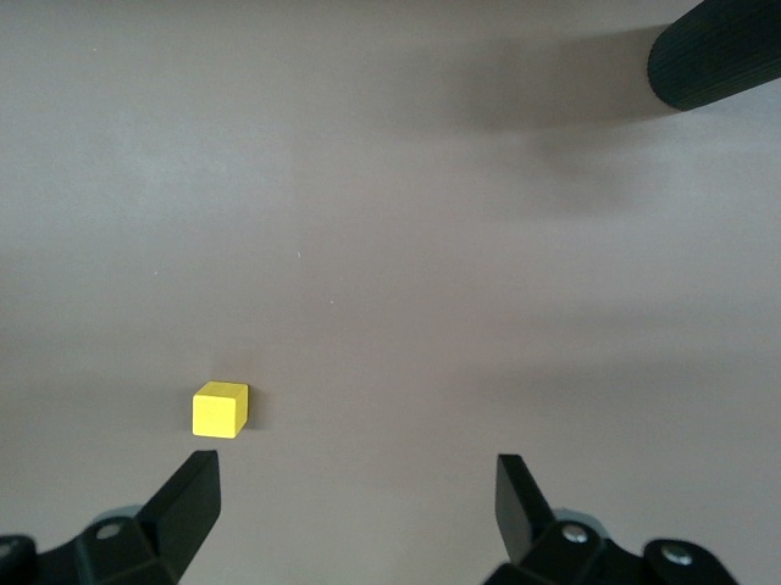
**Question:** What's the actual width across the block @ (221, 408)?
**Answer:** 6.3 cm.

**Question:** The block @ (221, 408) — depth?
**Answer:** 53.3 cm.

